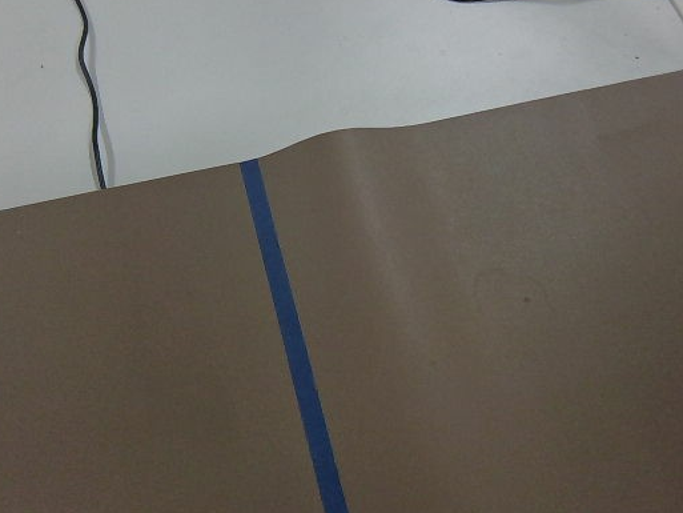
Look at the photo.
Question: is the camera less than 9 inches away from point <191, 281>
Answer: No.

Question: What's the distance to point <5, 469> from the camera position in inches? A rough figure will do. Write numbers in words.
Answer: Eleven inches.

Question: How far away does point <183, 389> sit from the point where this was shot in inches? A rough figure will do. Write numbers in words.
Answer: Twelve inches.

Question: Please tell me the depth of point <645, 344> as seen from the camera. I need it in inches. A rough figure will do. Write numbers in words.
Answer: Twelve inches.

